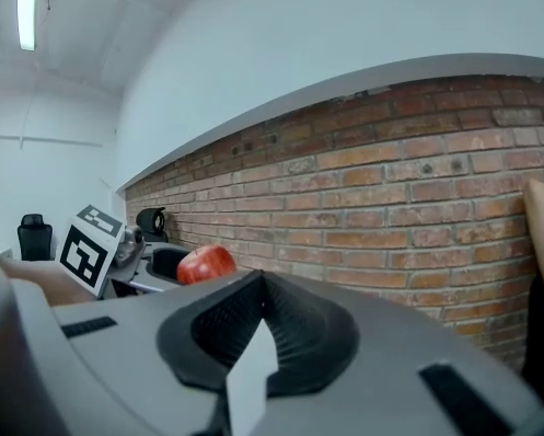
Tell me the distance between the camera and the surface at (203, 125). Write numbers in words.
Twenty-one inches

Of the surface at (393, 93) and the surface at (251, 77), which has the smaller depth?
The surface at (393, 93)

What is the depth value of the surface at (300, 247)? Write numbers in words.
Twenty-one inches

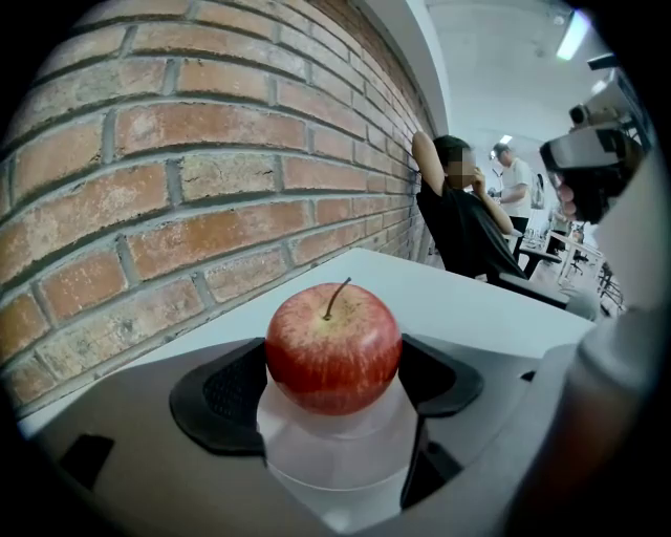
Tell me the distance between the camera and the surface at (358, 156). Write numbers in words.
Twelve inches

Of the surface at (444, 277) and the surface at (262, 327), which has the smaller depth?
The surface at (262, 327)

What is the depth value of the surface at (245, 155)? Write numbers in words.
Six inches

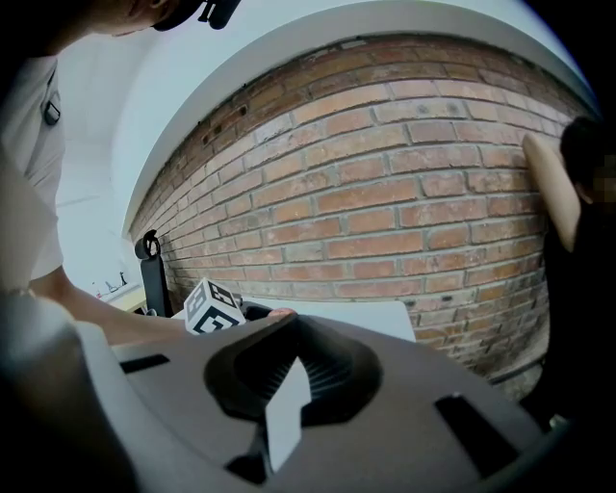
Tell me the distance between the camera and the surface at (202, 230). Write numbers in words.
Twenty inches

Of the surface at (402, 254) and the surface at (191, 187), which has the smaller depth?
The surface at (402, 254)

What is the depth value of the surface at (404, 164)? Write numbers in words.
Ten inches

